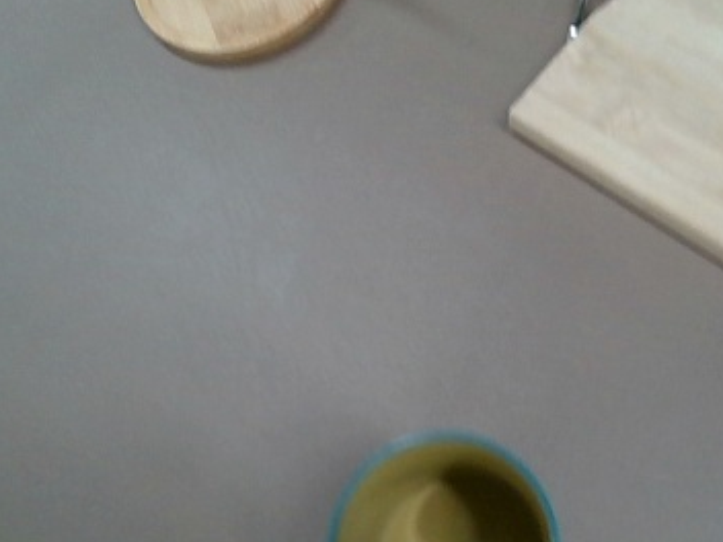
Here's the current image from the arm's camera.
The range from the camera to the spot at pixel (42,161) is 49.5 centimeters.
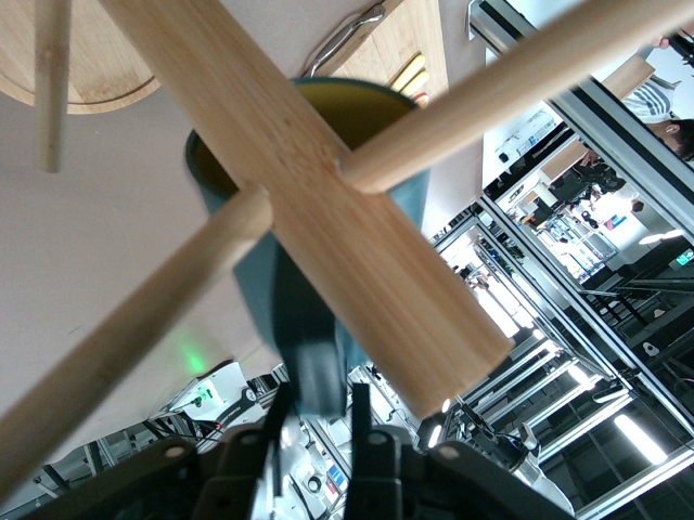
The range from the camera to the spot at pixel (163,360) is 85.9 centimeters.
